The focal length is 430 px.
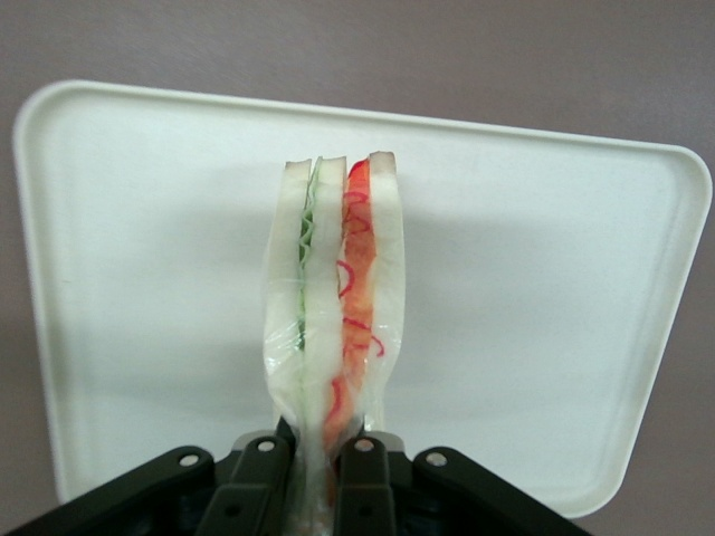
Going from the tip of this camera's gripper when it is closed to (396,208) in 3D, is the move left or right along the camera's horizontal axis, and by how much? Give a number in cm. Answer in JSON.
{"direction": "right", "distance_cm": 2.4}

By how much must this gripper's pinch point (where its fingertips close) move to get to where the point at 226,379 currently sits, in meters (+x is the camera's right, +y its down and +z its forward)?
(-0.070, 0.012, 0.100)

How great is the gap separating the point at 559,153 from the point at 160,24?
22.2 cm

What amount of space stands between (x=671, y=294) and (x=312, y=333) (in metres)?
0.27

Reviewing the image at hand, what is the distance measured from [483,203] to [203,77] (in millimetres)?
165

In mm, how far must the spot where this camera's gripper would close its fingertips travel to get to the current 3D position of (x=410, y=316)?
116

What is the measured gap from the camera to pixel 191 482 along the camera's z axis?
10.3 centimetres

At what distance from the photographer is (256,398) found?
0.883 feet

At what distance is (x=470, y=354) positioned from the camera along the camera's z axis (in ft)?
0.92

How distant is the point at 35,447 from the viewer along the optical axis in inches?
10.34

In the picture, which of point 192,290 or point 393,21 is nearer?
point 393,21

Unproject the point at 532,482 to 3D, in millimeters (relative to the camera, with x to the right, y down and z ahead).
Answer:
(127, 155, 319)

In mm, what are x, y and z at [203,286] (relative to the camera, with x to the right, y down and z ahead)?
(-89, 7, 245)

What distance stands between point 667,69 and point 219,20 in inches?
9.67

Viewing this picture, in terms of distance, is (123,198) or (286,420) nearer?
(286,420)

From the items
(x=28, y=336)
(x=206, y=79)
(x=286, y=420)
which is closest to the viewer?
(x=286, y=420)

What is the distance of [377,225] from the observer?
140 millimetres

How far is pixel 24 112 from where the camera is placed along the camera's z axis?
0.21 meters

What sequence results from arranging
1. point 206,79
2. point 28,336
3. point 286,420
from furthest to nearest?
point 28,336 > point 206,79 > point 286,420

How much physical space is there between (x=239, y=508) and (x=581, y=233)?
25.2cm

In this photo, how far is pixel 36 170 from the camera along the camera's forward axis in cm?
21.5

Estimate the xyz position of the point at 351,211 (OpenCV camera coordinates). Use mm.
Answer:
(-3, -20, 142)

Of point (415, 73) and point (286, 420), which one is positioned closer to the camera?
point (286, 420)

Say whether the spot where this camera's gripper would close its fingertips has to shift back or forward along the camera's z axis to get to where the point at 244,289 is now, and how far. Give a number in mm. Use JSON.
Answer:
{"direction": "forward", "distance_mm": 86}

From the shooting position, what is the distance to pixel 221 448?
0.905 ft

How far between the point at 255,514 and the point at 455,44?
0.757 ft

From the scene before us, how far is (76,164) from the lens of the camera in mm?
219
